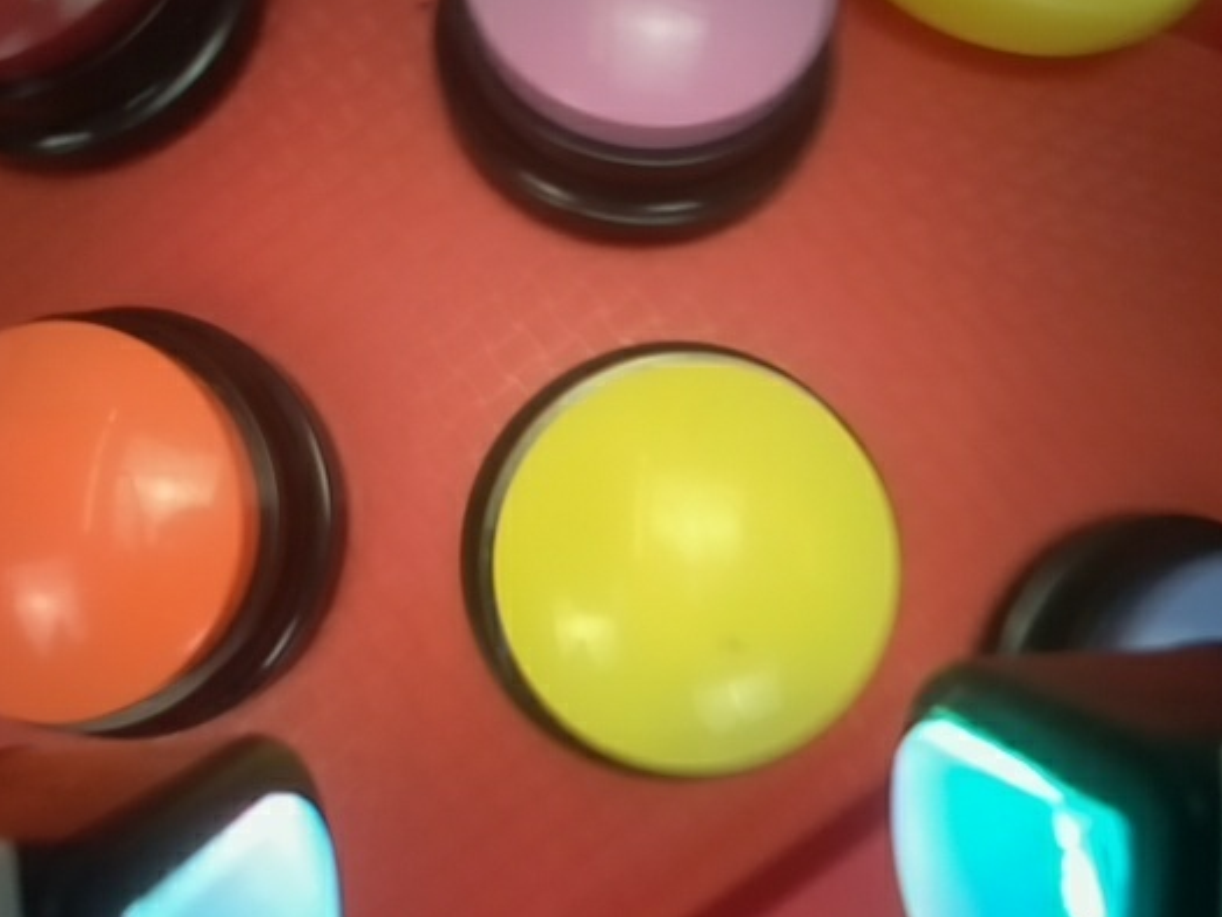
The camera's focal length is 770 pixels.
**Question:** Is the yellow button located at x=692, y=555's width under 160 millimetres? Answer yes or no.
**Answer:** yes

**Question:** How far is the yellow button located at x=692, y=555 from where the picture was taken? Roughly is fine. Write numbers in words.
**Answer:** one hundred twenty-nine millimetres

